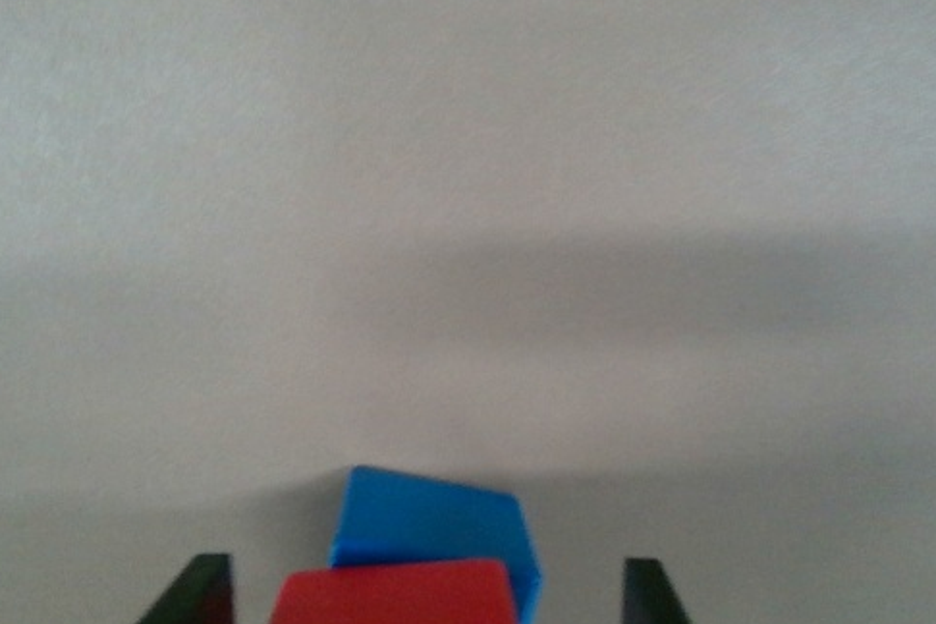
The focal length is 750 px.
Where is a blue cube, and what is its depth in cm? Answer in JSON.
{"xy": [439, 532], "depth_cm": 18.8}
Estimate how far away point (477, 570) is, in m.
0.168
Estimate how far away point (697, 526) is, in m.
0.225
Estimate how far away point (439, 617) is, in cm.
15.1
